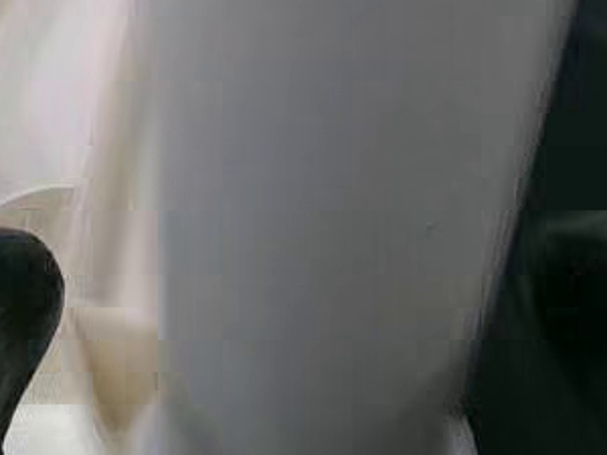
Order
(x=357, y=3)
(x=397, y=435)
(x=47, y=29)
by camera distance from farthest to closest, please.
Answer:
(x=47, y=29) > (x=397, y=435) > (x=357, y=3)

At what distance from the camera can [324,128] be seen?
0.06 meters

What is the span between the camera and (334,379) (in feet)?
0.27

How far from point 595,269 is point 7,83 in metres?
0.22

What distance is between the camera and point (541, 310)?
0.10 m

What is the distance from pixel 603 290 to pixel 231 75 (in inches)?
1.81

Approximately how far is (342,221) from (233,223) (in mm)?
10

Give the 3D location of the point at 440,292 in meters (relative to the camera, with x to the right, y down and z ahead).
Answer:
(0.013, 0.006, 0.081)

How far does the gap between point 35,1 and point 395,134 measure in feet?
0.93

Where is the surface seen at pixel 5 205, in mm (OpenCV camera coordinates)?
(-68, -5, 180)

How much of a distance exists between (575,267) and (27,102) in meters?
0.20

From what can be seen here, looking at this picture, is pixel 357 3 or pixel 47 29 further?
pixel 47 29

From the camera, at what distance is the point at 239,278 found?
0.249 feet

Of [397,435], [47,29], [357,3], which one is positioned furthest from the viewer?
[47,29]

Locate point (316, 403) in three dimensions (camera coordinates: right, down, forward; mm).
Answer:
(1, 17, 84)

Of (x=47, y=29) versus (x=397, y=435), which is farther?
(x=47, y=29)

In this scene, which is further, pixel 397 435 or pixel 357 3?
pixel 397 435

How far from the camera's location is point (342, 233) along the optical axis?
70mm

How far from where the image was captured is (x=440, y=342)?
8.7 cm

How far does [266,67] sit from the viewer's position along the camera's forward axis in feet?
0.21

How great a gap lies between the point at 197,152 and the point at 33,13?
10.27 inches

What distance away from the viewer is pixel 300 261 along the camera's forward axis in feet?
0.24

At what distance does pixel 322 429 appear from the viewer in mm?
87
